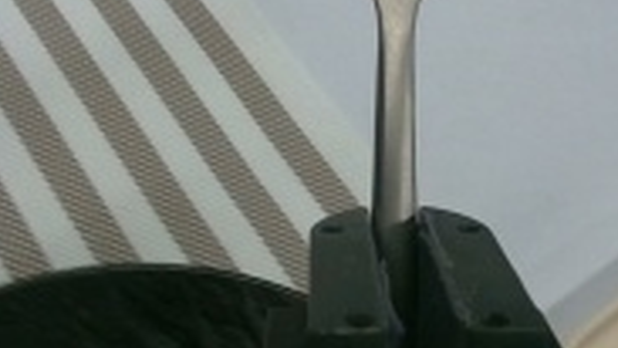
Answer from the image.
<question>Is point x=444, y=8 located more distant from the camera compared to point x=552, y=319?</question>
<answer>yes</answer>
<question>Is point x=197, y=214 located more distant from the camera compared to point x=518, y=21?</question>
<answer>no</answer>
<question>the depth at point x=109, y=25, in m?</question>
<answer>0.263</answer>
